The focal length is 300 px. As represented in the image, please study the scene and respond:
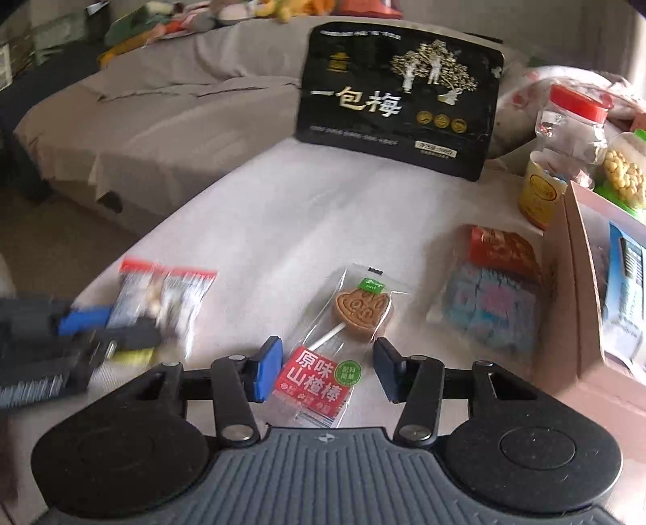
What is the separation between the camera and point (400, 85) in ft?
0.945

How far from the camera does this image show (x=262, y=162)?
33.2 centimetres

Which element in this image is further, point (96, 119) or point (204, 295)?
point (96, 119)

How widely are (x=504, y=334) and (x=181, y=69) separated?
5.040 feet

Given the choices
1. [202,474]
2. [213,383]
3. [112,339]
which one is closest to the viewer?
[202,474]

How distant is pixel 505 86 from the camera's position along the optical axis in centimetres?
34.0

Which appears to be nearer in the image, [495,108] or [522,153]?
[495,108]

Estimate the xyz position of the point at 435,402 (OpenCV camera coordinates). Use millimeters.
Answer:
(27, 33, 68)

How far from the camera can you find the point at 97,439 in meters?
0.042

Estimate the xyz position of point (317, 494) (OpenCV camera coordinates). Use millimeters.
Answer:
(-2, 37, 41)

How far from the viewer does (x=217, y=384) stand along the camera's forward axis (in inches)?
2.90

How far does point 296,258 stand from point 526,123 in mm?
362

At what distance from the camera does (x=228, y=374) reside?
79 millimetres

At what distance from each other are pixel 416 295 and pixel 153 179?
2.236 ft

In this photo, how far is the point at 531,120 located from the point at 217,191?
40.9cm

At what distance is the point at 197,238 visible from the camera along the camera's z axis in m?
0.237

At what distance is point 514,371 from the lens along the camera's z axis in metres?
0.154
